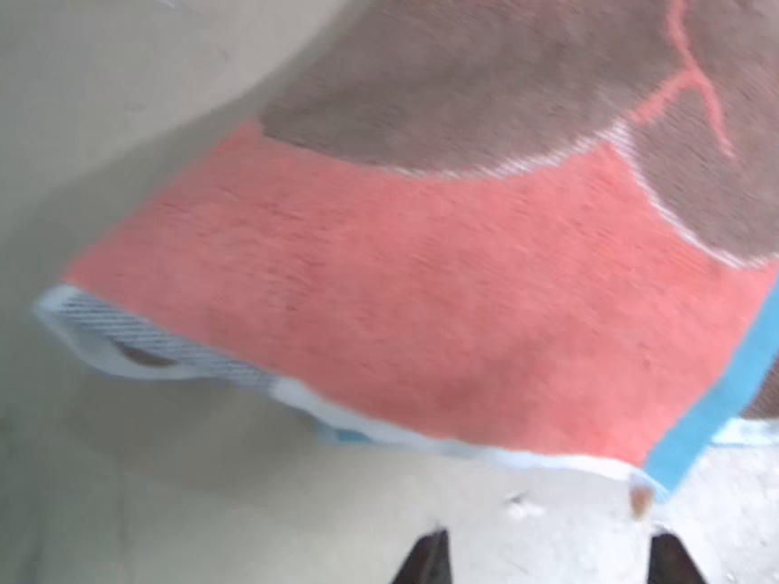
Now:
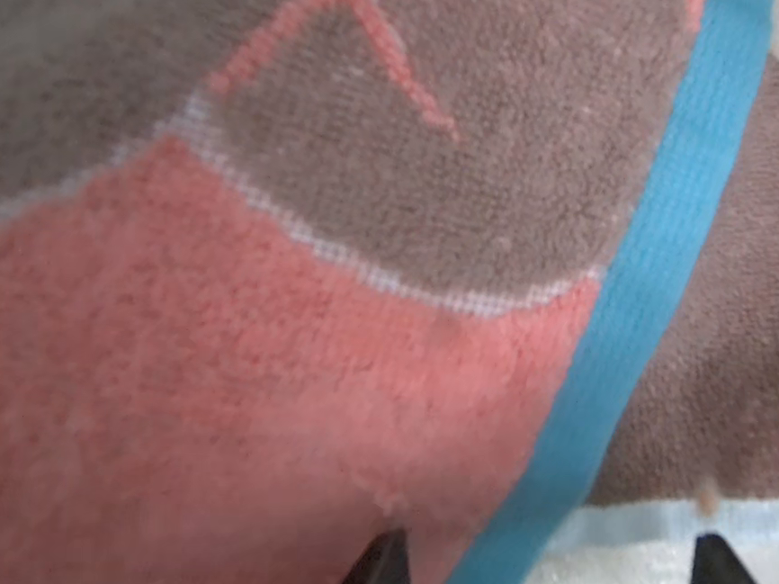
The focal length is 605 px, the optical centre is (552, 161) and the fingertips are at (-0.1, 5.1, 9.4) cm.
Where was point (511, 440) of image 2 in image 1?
[723, 349]
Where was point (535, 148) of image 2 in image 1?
[768, 176]
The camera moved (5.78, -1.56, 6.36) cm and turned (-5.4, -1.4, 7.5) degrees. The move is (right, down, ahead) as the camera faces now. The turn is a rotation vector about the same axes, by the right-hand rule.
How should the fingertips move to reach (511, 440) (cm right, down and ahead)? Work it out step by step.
Same point in image 1: (723, 349)
Lens distortion: small
Corrected for the turn = (723, 349) rotated by (5.4, 1.4, -7.5) degrees = (754, 265)
Shift in x = 754 - 511 = 243 px
Pixels from centre = 754 - 552 = 202 px
Depth = (focal length * move right - pixels from centre * move ahead) / shift = (605 * 5.78 - 202 * 6.36) / 243 = (3496.9 - 1284.72) / 243 = 2212.18 / 243 = 9.1 cm
Right of the camera ~ -0.6 cm
Down from the camera ~ 3.9 cm
From the fingertips = (right, down, depth) - fingertips = (-0.6, 3.9, 9.1) - (-0.1, 5.1, 9.4) = (-0.5, -1.2, -0.3) cm
Between the fingers? maybe
